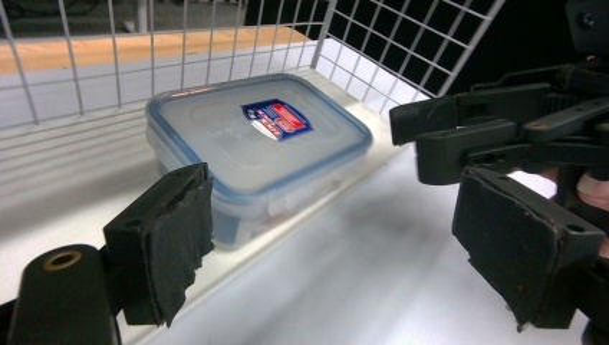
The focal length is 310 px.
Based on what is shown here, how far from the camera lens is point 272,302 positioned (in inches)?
6.90

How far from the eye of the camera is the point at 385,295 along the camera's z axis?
200 mm

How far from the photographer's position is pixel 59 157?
0.186m

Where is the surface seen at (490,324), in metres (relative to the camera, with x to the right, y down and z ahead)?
(0.126, 0.103, 0.208)

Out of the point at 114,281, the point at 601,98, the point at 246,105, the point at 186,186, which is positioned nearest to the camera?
the point at 114,281

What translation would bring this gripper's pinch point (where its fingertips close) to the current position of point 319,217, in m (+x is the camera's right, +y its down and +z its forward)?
(0.002, 0.028, 0.120)

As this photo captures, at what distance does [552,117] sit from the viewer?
5.33 inches

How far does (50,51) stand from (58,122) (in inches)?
5.00

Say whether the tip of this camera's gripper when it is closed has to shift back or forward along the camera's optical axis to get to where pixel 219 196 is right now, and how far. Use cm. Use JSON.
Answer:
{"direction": "forward", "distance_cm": 2.9}

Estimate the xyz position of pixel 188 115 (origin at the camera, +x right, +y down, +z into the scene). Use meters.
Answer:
(-0.063, -0.031, 0.171)

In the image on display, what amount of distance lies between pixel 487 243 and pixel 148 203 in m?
0.087

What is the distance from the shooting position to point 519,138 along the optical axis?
133 millimetres

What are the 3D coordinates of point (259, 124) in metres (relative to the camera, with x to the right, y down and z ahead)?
(-0.026, -0.028, 0.183)

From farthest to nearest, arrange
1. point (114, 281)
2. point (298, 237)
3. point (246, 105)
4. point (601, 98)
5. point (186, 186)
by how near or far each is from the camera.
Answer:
point (298, 237), point (246, 105), point (601, 98), point (186, 186), point (114, 281)

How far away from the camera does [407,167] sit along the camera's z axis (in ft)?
1.039

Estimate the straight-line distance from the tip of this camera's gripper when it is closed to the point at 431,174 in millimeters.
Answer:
53

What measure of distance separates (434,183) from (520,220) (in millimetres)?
68

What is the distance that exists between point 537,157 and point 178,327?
18.2 centimetres

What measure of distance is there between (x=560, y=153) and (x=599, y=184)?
1.32 inches

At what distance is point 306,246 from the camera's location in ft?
0.691

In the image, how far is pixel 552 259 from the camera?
6.3 cm

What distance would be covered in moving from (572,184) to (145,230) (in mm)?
183

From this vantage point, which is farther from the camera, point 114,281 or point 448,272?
point 448,272

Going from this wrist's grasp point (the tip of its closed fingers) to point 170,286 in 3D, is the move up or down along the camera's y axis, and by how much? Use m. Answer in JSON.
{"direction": "down", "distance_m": 0.020}

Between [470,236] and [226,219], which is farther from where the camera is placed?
[226,219]

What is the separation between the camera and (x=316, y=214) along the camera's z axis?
23.0 cm

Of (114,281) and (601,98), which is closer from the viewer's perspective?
(114,281)
